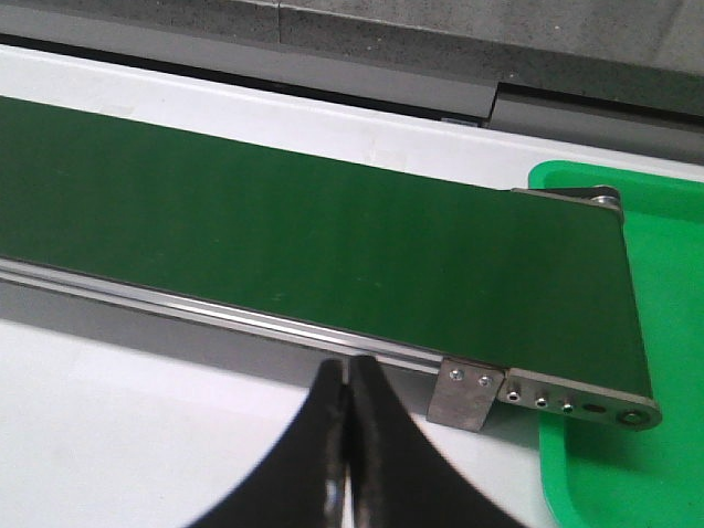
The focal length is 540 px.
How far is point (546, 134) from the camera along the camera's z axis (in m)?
0.56

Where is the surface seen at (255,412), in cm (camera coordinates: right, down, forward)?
(-6.0, 9.2, 34.0)

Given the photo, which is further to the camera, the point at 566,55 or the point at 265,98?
the point at 265,98

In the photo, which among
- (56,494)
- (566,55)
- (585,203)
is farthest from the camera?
(566,55)

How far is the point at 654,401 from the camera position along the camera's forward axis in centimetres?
28.3

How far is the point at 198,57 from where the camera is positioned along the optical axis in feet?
1.89

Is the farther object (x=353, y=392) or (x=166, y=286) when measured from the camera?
(x=166, y=286)

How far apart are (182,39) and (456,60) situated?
28.3cm

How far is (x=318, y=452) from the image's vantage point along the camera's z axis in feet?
0.26

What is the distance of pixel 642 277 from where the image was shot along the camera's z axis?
43.5cm

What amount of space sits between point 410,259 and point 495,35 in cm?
27.5

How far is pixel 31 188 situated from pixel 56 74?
0.28 metres

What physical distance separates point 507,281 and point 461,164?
0.700 ft

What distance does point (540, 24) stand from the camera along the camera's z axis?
1.694 feet

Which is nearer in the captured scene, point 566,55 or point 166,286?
point 166,286

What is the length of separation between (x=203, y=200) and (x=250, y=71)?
0.27 m

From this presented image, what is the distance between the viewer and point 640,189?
0.47 m

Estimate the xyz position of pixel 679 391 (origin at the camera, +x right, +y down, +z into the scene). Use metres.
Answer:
(0.216, 0.084, 0.367)

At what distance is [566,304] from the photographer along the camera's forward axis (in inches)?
12.78

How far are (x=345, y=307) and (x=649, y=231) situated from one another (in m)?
0.31

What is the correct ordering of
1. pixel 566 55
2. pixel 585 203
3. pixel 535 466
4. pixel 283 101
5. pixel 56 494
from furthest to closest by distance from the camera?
pixel 283 101, pixel 566 55, pixel 585 203, pixel 535 466, pixel 56 494

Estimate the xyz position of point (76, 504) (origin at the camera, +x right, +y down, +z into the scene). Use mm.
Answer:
(-149, 130, 299)

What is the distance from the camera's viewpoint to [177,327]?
377 mm
